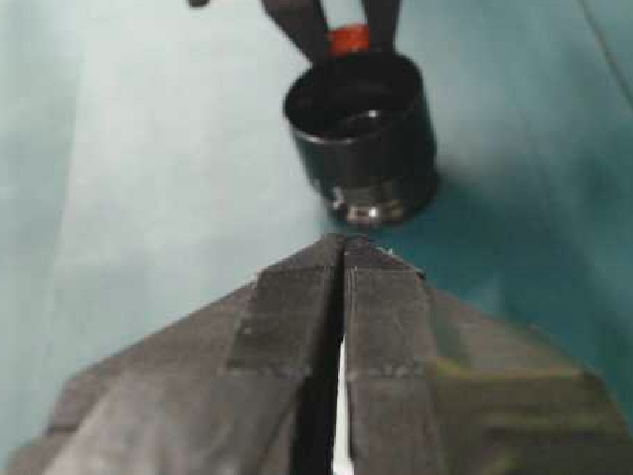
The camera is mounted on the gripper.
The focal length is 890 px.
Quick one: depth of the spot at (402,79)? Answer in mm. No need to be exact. approx. 403 millimetres
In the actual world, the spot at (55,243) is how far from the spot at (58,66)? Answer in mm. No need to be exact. approx. 195 millimetres
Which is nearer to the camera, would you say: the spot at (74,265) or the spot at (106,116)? the spot at (74,265)
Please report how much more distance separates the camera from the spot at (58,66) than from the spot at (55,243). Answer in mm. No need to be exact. approx. 140 millimetres
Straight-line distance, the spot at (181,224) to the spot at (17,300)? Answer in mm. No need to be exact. approx. 100 millimetres
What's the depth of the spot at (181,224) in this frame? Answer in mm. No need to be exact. approx. 514 millimetres
